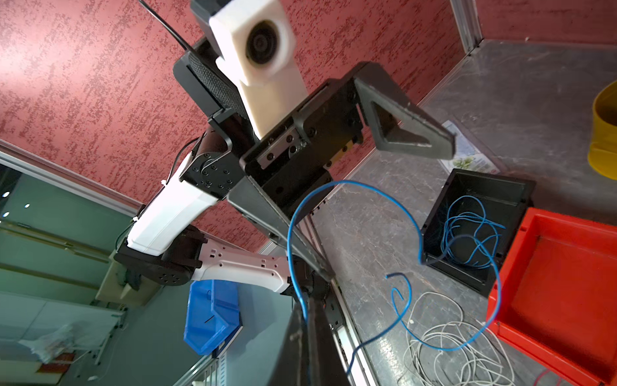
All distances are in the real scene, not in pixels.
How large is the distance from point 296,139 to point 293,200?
0.047 m

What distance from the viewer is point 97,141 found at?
53.6 centimetres

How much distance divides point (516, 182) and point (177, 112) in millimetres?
717

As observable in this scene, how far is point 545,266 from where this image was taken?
34.7 centimetres

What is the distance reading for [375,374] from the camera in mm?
437

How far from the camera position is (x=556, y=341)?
31.1 cm

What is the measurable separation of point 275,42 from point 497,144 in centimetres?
55.2

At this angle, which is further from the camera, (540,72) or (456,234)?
(540,72)

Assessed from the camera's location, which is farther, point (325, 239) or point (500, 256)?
point (325, 239)

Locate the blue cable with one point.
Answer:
(352, 183)

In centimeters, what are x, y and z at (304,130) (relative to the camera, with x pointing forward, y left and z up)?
(15.9, 0.3, 4.2)

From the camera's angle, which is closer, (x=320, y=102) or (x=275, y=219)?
(x=275, y=219)

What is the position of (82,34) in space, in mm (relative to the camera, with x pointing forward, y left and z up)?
(432, 456, 297)

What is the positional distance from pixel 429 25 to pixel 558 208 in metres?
0.534

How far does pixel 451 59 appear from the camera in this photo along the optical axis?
2.283 feet

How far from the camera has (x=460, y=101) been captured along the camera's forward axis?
589mm

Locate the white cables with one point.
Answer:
[447,340]

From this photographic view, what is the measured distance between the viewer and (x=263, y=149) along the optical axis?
16.5 cm

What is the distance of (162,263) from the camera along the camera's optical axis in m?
0.358
